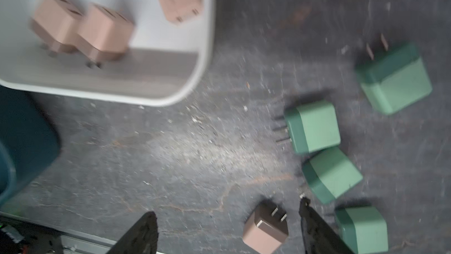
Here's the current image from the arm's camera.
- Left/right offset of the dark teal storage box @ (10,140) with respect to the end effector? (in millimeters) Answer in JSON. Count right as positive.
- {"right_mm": -260}
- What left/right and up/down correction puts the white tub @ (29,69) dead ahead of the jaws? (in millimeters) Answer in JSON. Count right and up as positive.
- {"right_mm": -220, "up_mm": 43}
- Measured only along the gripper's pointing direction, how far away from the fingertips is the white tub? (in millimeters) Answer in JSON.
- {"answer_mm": 143}
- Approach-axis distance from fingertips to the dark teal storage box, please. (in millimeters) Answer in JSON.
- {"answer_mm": 125}
